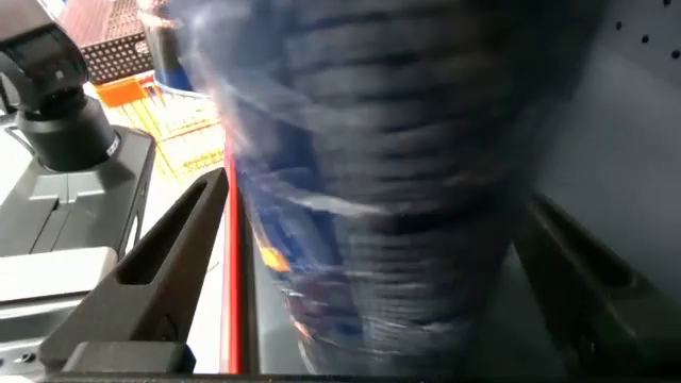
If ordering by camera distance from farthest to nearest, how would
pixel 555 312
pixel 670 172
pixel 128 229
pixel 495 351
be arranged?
1. pixel 128 229
2. pixel 670 172
3. pixel 495 351
4. pixel 555 312

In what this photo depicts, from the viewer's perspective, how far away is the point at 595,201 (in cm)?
20.0

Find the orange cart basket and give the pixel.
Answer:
[181,117]

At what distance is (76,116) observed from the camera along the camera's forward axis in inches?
15.13

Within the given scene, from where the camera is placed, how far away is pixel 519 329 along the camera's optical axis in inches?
6.33

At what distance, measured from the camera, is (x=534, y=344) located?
15.6 cm

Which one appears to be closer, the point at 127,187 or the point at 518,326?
the point at 518,326

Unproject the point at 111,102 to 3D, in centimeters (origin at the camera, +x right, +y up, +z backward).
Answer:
(-41.6, 16.1, -63.0)

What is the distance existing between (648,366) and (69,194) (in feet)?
1.626

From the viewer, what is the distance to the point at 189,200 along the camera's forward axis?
10.1 cm

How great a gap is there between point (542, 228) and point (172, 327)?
0.320 ft

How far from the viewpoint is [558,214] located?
0.314ft

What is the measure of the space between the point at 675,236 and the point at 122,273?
244 mm

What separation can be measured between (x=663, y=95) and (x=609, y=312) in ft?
0.870

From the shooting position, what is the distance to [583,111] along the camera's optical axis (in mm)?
250

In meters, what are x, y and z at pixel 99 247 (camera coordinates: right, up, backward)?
(-0.244, -0.058, -0.352)

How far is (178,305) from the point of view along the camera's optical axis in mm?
84

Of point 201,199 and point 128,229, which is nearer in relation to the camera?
point 201,199
